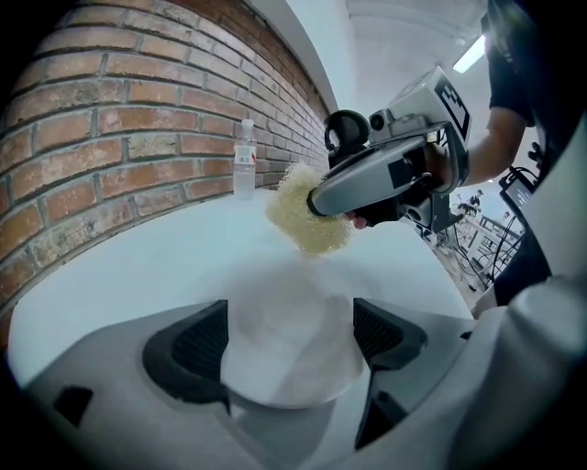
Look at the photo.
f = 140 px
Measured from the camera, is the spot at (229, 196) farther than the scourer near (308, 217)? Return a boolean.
true
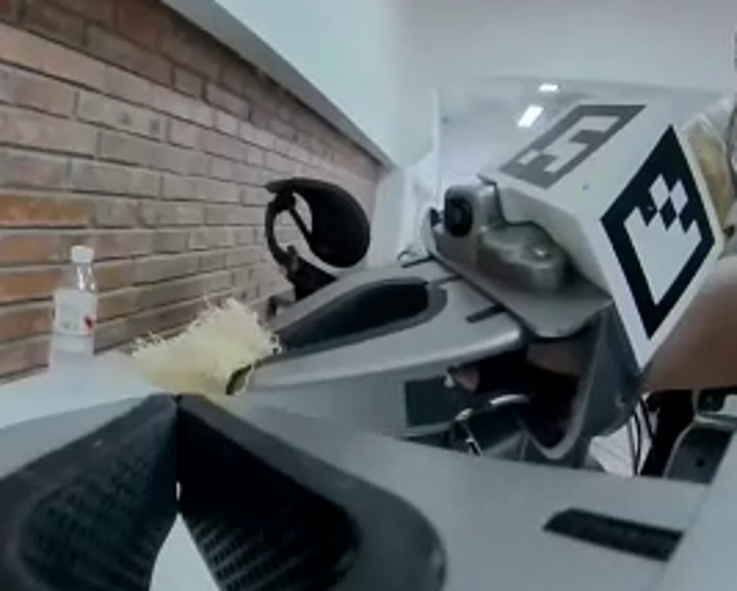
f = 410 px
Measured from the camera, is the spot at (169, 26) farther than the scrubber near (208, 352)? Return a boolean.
true
